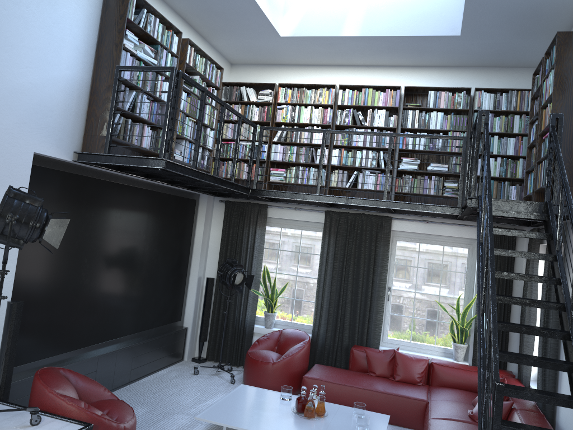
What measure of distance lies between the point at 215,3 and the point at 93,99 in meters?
1.94

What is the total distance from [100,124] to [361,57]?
12.4 ft

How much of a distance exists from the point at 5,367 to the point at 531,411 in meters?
4.56

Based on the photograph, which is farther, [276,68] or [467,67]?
[276,68]

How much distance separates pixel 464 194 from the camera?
6619 millimetres

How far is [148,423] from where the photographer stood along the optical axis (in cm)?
484

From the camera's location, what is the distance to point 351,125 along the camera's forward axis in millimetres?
6920

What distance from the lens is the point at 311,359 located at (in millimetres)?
6871

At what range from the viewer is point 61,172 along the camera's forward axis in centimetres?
465

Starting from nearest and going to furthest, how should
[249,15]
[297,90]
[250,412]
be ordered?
[250,412], [249,15], [297,90]

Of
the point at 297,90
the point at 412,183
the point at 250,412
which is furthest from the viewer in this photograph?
the point at 297,90

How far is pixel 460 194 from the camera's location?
574 centimetres

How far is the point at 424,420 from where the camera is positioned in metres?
5.24

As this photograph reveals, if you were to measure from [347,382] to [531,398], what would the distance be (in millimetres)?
2989

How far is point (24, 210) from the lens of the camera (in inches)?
125

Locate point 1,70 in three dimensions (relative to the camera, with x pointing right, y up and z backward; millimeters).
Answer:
(-2176, 950, -3791)

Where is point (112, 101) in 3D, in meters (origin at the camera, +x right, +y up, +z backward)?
(-1.61, 0.87, -4.57)

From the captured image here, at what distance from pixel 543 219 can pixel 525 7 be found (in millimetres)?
2228

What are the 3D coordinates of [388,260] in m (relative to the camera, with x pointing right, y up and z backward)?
(1.39, -0.89, -6.76)

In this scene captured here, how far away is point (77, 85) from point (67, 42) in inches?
15.1

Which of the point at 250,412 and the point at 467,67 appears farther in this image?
the point at 467,67

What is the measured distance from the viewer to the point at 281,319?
23.9 ft

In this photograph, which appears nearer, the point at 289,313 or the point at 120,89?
the point at 120,89
